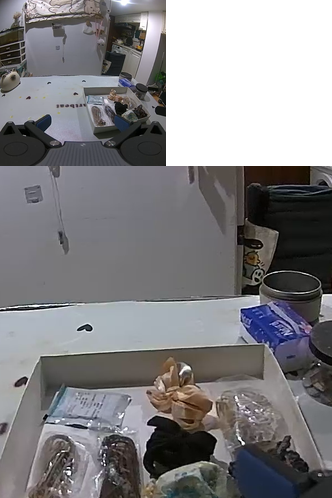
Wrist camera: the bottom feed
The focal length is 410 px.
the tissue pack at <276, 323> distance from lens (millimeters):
565
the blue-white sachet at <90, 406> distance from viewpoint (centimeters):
53.5
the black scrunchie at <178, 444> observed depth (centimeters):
42.1
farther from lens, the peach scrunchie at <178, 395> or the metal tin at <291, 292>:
metal tin
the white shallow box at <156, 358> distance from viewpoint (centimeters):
56.2
